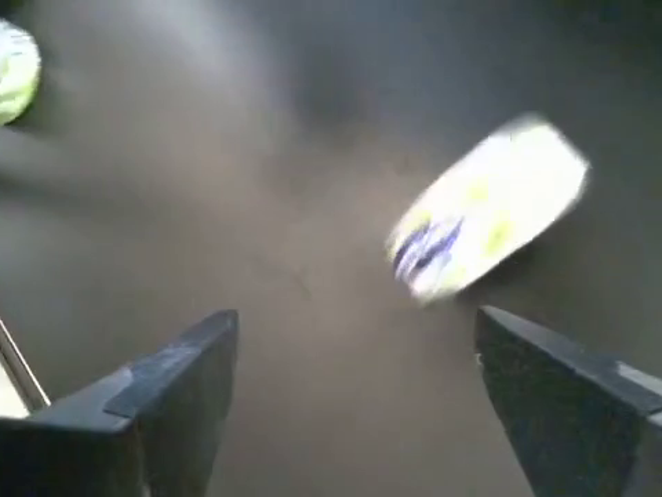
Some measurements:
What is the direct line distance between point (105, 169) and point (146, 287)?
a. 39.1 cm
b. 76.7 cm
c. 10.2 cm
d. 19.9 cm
c. 10.2 cm
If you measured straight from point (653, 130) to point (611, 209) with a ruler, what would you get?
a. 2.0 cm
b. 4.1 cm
b. 4.1 cm
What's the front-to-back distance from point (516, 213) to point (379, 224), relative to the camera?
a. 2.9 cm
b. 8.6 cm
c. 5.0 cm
b. 8.6 cm
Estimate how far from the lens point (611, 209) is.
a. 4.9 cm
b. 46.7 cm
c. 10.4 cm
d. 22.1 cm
d. 22.1 cm
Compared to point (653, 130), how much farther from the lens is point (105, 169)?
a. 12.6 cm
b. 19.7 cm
a. 12.6 cm
